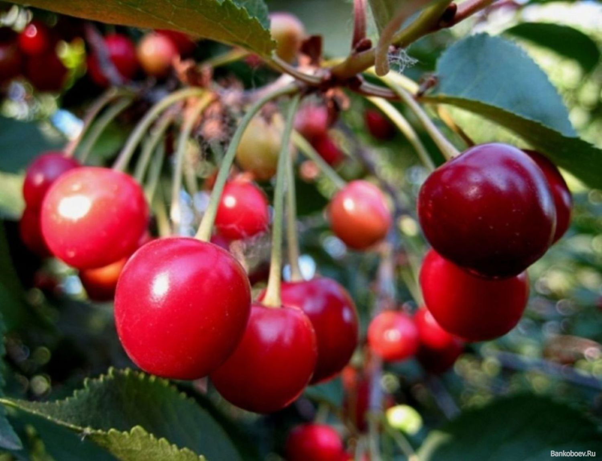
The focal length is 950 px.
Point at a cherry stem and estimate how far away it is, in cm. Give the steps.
Pixel: (279, 212)
Edges: (269, 306), (293, 96)
Size in pixels = √((293 - 269)² + (306 - 96)²) = 211 px
Actual size ≈ 3.3 cm
Depth = focal length × actual size / size in pixels = 950 × 3.3 / 211 = 14.9 cm
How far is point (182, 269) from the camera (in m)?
0.124
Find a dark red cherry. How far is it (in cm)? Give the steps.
Pixel: (181, 306)
Edges: (163, 376), (199, 240)
Size in pixels = √((199 - 163)² + (376 - 240)²) = 141 px
Actual size ≈ 1.8 cm
Depth = focal length × actual size / size in pixels = 950 × 1.8 / 141 = 12.1 cm
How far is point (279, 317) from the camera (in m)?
0.139
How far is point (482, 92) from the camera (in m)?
0.159
